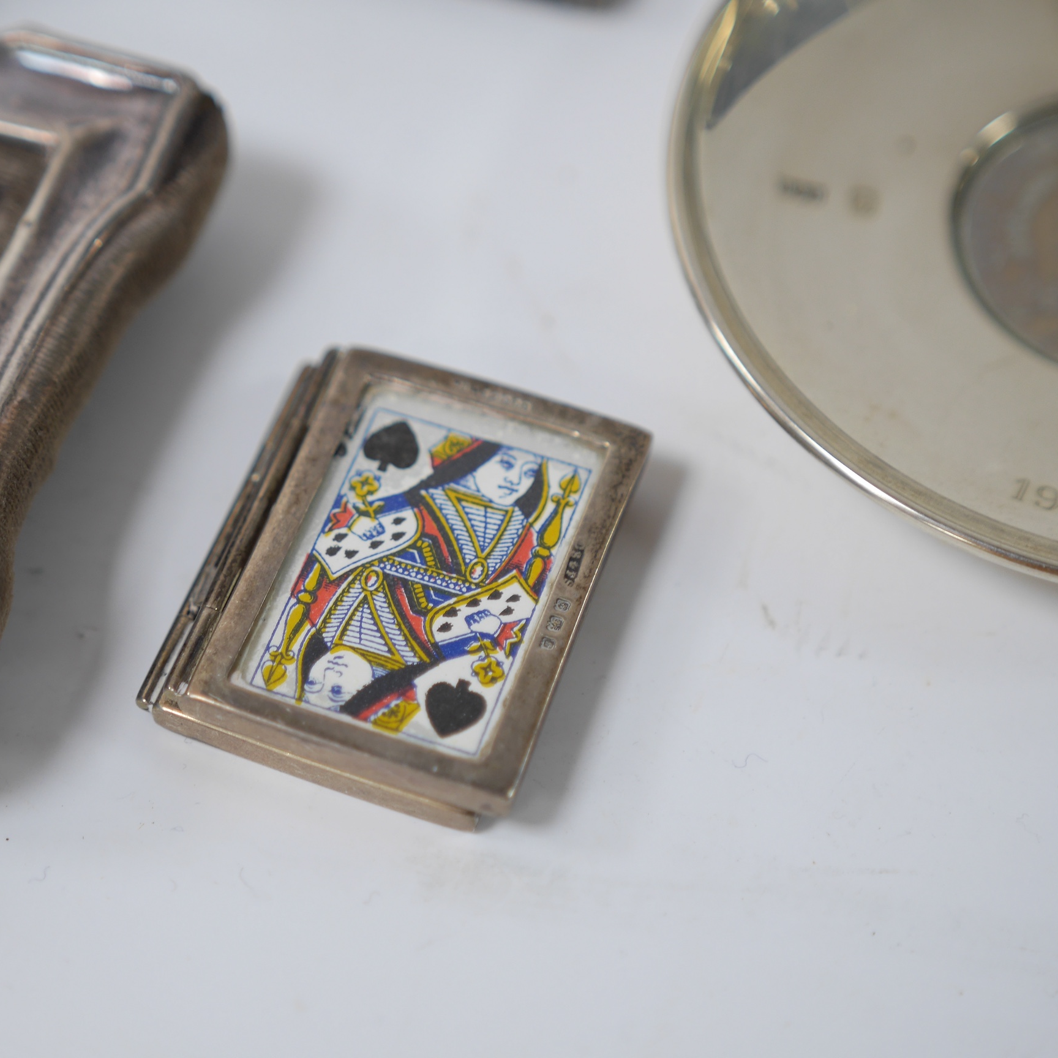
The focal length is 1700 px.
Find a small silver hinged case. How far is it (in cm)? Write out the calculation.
Location: (397, 586)
Edge pixels: (253, 759), (550, 404)
Apparent size = √((550 − 253)² + (759 − 404)²) = 463 px
Physical size ≈ 4.8 cm
Distance from the camera = focal length × physical size / apparent size = 1700 × 4.8 / 463 = 17.6 cm
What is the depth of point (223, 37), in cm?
23.0
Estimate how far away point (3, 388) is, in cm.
17.6
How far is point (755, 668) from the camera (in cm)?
18.3
